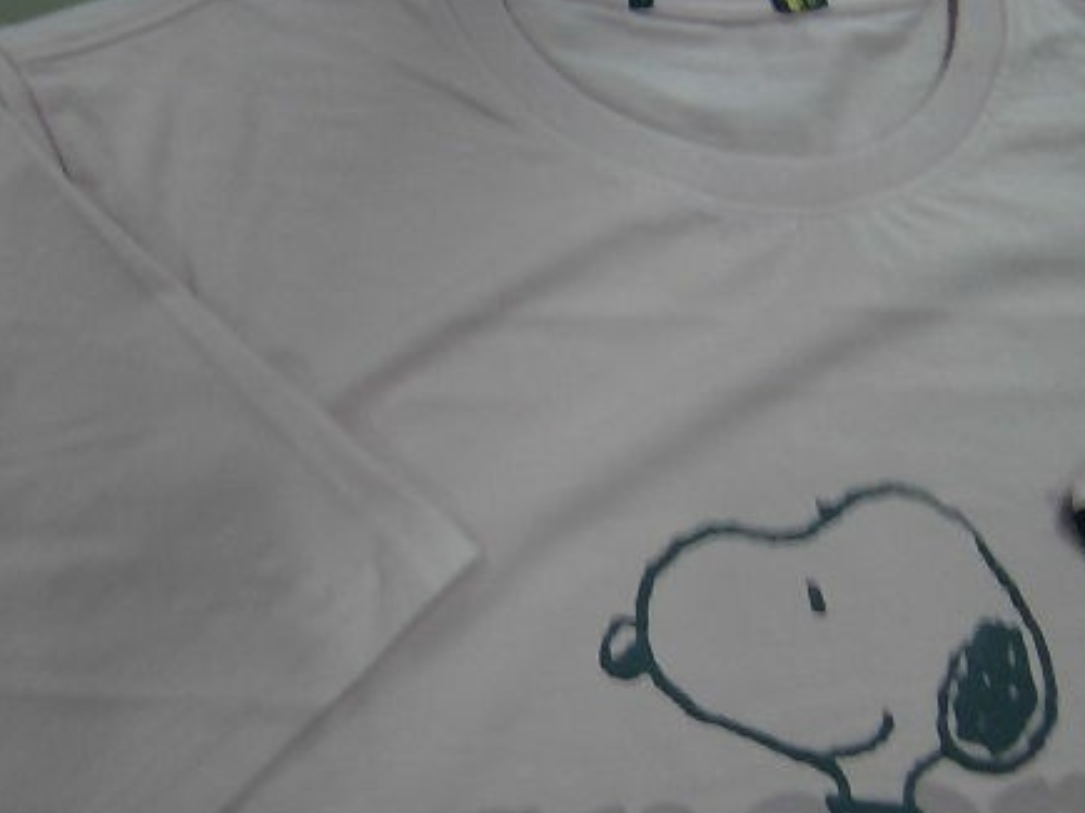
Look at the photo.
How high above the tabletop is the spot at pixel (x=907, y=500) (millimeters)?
around 0 mm

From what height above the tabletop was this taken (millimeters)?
around 288 mm

